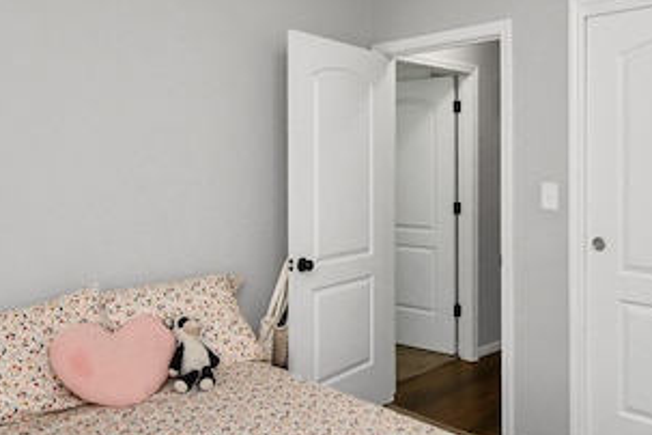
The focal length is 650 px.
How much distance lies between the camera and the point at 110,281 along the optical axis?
2.78m

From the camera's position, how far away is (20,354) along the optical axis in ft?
7.72

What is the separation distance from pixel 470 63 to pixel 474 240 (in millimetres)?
1251

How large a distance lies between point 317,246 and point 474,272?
181 centimetres

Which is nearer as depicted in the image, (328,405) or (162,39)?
(328,405)

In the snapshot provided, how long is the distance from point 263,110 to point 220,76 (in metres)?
0.29

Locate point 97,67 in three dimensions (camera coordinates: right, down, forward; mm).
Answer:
(-919, -616, 2674)

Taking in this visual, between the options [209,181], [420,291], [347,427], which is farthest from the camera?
[420,291]

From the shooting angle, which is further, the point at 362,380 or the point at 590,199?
the point at 362,380

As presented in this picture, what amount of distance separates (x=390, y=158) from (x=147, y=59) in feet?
4.70

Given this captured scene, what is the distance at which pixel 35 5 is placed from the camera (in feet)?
8.21

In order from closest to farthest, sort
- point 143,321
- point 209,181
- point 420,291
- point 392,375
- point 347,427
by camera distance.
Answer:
1. point 347,427
2. point 143,321
3. point 209,181
4. point 392,375
5. point 420,291

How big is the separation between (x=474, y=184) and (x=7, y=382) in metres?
3.18

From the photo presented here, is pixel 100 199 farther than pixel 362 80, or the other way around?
pixel 362 80

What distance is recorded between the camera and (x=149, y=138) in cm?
285

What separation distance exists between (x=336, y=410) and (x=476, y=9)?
2.01 m

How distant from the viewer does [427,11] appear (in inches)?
133

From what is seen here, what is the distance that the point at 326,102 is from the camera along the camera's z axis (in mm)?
3197

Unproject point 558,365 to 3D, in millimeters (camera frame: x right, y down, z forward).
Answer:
(1066, 664, 2948)

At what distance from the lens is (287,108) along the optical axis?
317 cm

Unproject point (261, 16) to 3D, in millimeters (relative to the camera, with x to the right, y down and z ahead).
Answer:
(-314, -1009, 3191)

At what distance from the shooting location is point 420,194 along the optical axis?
4.75m

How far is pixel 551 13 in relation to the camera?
280 cm
